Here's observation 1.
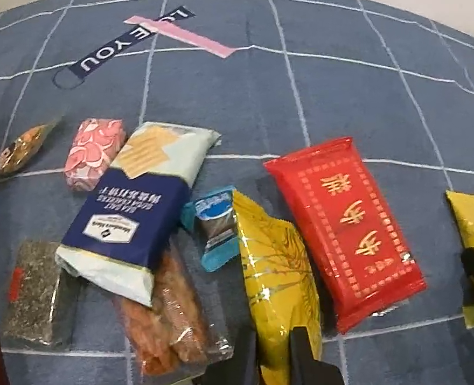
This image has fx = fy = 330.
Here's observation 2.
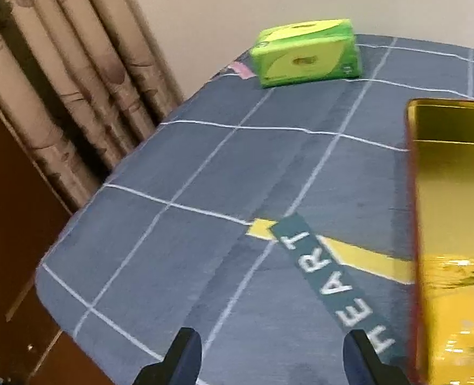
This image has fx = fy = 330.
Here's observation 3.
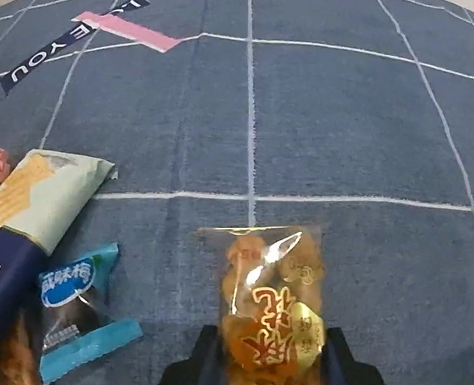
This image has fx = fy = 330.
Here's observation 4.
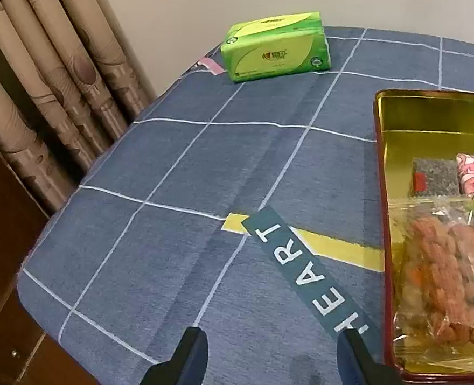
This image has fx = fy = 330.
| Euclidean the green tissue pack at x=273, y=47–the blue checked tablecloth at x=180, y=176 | 0.204 meters |
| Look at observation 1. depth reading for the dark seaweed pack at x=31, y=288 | 0.151 meters |
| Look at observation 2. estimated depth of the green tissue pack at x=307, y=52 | 0.383 meters |
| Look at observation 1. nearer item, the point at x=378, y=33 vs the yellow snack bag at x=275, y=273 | The yellow snack bag at x=275, y=273 |
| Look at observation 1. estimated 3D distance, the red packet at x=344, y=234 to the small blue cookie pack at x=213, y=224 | 0.071 meters |
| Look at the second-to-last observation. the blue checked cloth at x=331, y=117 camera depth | 0.178 meters |
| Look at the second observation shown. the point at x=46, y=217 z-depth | 0.751 meters |
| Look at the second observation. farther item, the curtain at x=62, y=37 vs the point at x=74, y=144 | The point at x=74, y=144 |
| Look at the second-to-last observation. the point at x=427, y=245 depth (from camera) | 0.139 meters |
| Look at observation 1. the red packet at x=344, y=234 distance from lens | 0.173 meters |
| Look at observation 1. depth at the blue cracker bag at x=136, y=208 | 0.170 meters |
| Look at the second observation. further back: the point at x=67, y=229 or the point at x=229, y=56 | The point at x=229, y=56 |
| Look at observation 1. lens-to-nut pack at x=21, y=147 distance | 0.204 meters |
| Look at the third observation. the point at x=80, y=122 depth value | 0.179 meters |
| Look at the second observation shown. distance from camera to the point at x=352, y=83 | 0.381 meters |
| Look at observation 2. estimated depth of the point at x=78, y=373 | 0.790 meters |
